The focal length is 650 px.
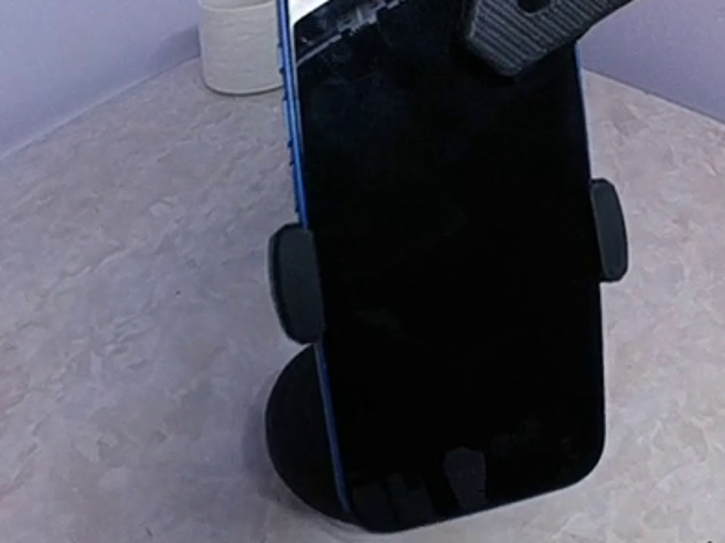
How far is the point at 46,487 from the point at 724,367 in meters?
0.374

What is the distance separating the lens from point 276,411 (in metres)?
0.318

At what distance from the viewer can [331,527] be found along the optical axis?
0.279 metres

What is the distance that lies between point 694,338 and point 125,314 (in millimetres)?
342

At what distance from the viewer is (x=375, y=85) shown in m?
0.135

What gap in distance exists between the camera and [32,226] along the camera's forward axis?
45.7 cm

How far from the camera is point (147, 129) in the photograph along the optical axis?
1.796ft

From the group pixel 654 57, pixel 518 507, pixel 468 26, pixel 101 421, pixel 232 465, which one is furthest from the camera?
pixel 654 57

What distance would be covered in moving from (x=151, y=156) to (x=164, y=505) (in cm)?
31.4

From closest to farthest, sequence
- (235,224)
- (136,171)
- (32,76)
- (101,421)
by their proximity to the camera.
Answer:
(101,421), (235,224), (136,171), (32,76)

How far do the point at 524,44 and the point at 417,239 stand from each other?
4.9cm

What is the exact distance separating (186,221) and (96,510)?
0.723 feet

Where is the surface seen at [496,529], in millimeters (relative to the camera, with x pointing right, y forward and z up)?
(59, 272, -116)

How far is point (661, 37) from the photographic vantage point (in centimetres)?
59.3

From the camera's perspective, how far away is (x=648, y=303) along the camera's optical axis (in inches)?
14.36

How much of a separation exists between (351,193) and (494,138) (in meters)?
0.035

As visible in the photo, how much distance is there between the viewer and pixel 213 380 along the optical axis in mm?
344

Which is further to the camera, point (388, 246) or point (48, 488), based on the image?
point (48, 488)

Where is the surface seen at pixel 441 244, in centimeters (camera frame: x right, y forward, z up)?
(1.7, 14.2, 0.6)

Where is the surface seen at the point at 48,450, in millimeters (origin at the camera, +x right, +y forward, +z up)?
(-170, 314, -95)

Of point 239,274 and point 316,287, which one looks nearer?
point 316,287

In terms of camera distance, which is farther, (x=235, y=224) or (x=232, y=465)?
(x=235, y=224)

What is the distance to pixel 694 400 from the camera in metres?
0.312
